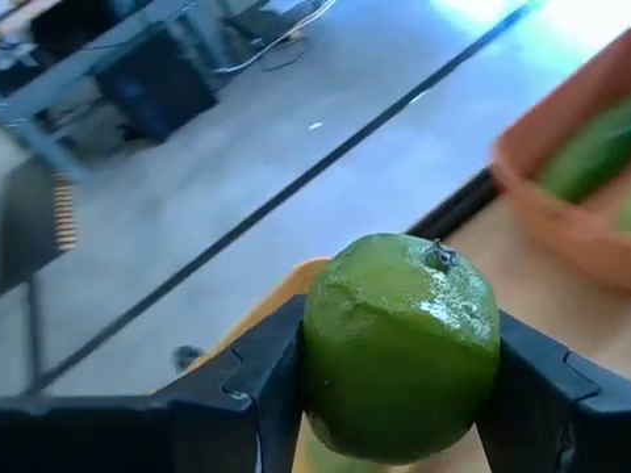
From the viewpoint, the orange basket @ (583,229) is farther than the green lime @ (398,344) by approximately 0.6 feet.
